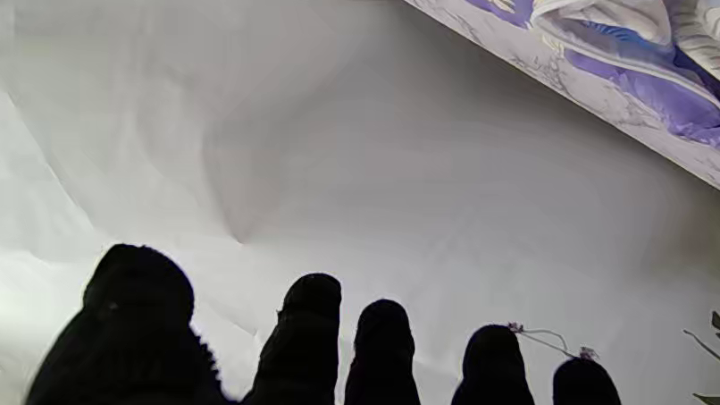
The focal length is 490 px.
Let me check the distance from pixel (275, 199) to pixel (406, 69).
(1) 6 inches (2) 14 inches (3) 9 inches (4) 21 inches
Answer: 3
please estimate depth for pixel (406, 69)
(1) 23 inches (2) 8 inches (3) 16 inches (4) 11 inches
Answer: 1
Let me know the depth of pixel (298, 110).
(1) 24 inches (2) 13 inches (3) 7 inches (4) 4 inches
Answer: 1
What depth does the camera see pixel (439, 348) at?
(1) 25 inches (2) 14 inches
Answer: 1
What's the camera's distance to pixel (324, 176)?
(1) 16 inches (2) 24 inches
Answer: 2
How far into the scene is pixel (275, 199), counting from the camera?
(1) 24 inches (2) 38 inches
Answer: 1
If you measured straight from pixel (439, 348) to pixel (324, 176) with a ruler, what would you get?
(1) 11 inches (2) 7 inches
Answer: 1
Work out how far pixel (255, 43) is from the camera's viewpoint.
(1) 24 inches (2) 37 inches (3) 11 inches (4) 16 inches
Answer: 1
